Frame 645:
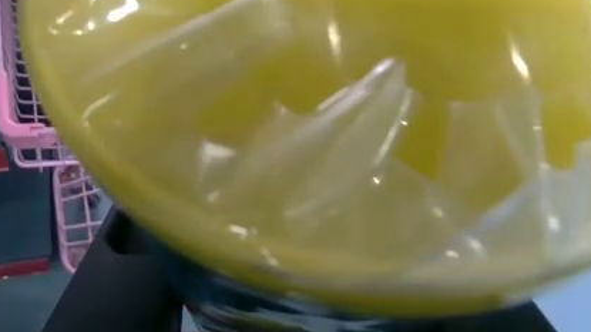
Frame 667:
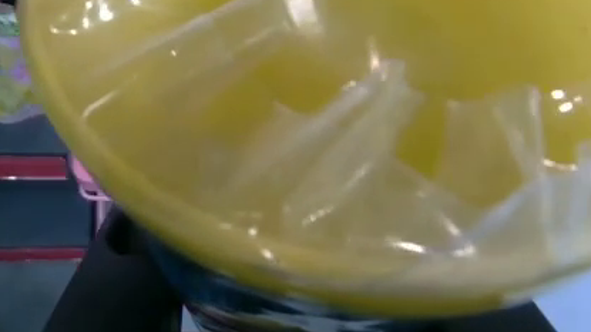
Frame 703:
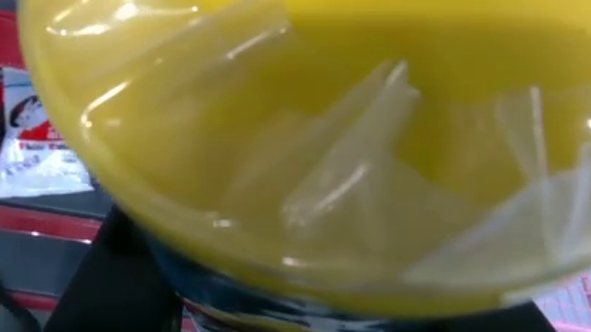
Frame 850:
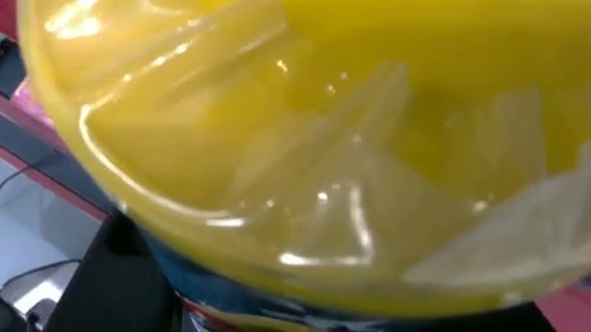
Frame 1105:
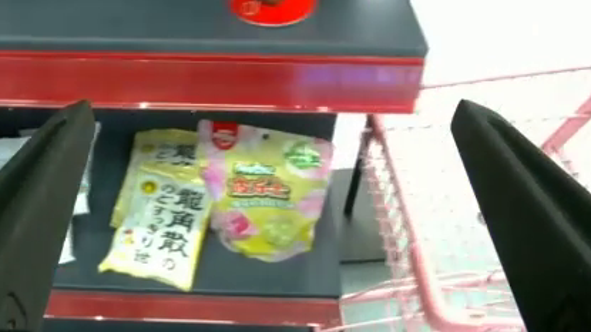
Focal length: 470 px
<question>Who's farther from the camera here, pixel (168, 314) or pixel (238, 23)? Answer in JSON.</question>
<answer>{"value": "pixel (168, 314)"}</answer>
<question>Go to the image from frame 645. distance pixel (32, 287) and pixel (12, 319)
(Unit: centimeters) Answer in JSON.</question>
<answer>{"value_cm": 7}</answer>
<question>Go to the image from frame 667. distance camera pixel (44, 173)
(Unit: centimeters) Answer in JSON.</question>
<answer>{"value_cm": 67}</answer>
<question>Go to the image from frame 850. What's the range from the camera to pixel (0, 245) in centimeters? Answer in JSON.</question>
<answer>{"value_cm": 113}</answer>
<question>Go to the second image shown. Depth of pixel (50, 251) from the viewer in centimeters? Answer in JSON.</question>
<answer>{"value_cm": 99}</answer>
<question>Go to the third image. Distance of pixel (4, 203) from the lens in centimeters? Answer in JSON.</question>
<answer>{"value_cm": 61}</answer>
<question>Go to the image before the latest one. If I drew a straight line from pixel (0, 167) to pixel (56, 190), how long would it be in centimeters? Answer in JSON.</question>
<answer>{"value_cm": 21}</answer>
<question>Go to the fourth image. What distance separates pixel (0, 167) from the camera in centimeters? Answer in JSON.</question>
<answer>{"value_cm": 117}</answer>
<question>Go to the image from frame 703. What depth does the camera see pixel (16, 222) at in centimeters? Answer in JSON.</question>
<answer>{"value_cm": 63}</answer>
